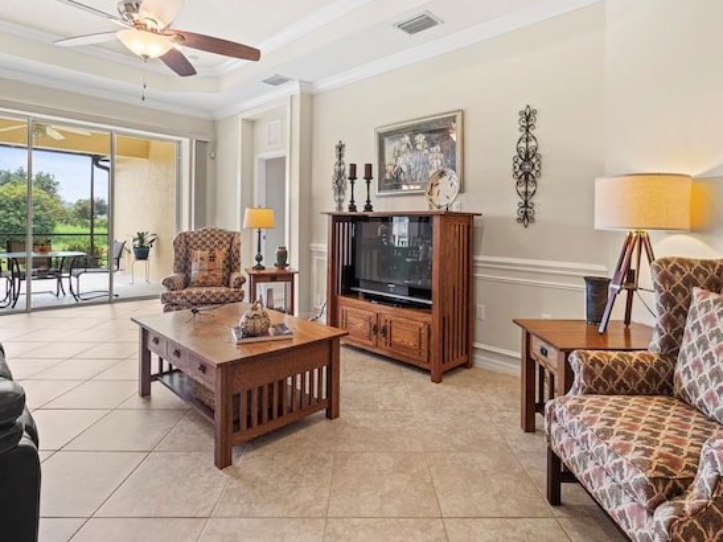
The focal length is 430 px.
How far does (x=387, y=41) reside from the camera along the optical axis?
3868 mm

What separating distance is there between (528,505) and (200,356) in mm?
1653

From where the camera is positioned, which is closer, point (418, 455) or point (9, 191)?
point (418, 455)

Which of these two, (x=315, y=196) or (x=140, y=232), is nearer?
(x=315, y=196)

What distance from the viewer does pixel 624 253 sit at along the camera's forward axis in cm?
232

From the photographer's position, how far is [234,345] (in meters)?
2.30

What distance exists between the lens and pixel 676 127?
8.03 ft

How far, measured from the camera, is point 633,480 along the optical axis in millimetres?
1245

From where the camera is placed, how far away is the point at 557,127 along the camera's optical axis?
3195mm

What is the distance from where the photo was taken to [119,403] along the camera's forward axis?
9.09ft

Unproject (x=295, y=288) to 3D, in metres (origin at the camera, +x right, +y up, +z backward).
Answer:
(-0.82, -0.22, -5.28)

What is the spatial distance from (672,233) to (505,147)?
1410 millimetres

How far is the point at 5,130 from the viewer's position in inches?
206

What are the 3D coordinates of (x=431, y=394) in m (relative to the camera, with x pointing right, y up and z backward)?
(0.49, -0.87, -3.03)

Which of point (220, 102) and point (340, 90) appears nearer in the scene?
point (340, 90)

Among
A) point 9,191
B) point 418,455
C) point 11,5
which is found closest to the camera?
point 418,455

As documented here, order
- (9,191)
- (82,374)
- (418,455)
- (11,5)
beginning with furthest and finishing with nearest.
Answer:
(9,191), (11,5), (82,374), (418,455)

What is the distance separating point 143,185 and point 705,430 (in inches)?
284

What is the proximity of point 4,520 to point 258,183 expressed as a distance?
5508 millimetres

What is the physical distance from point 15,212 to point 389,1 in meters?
5.14

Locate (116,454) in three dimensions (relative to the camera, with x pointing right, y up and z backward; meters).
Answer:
(-1.24, -0.93, -2.17)

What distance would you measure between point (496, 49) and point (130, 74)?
440 cm

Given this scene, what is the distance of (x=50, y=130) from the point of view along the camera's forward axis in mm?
5581
